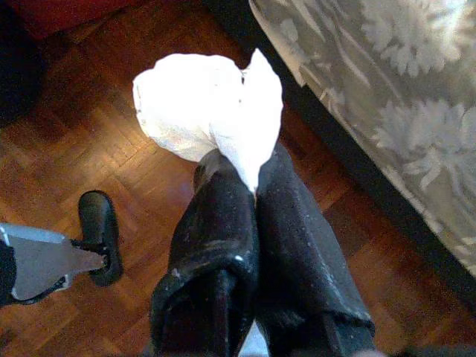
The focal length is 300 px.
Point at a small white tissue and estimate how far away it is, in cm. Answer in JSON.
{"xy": [198, 104], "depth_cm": 7.9}
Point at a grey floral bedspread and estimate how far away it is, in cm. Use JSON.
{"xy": [389, 65], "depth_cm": 29.6}
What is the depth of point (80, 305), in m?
0.625
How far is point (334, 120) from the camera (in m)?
0.474
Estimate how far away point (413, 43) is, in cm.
26.0
